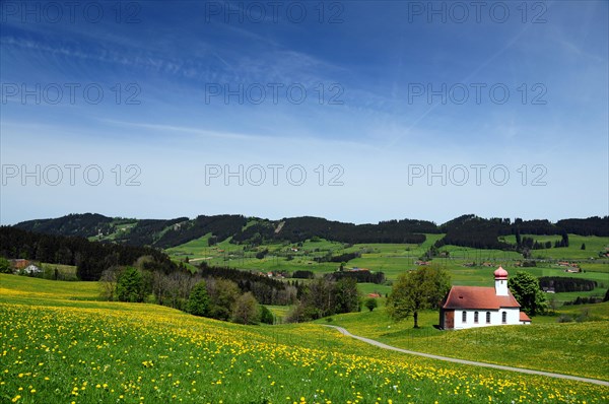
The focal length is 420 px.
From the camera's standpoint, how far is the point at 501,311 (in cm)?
7519

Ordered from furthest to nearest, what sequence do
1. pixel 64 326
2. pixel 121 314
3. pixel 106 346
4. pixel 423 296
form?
1. pixel 423 296
2. pixel 121 314
3. pixel 64 326
4. pixel 106 346

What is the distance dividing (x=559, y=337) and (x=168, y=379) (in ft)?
175

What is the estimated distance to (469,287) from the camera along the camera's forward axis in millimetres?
77062

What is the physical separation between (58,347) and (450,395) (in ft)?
48.9

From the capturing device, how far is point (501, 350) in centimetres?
4897

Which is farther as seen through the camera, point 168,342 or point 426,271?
point 426,271

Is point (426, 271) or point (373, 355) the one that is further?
point (426, 271)

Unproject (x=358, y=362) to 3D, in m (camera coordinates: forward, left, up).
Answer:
(20.42, -2.66, -7.89)

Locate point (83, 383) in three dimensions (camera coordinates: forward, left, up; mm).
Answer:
(11953, 6340, -5204)

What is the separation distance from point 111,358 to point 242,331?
2545cm

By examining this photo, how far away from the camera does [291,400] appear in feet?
40.6

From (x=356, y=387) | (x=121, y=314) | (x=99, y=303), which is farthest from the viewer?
(x=99, y=303)

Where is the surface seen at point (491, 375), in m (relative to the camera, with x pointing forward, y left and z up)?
(27.78, -12.50, -11.55)

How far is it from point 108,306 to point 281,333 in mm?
25855

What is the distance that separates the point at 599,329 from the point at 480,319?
23.3 m

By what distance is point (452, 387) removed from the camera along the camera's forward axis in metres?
16.9

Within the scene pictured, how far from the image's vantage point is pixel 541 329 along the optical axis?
57.0 metres

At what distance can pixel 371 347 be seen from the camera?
46.2 metres

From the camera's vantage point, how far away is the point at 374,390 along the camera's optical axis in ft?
47.3

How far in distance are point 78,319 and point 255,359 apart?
47.4 ft

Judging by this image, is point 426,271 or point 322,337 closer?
point 322,337

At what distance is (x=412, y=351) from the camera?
48.4m
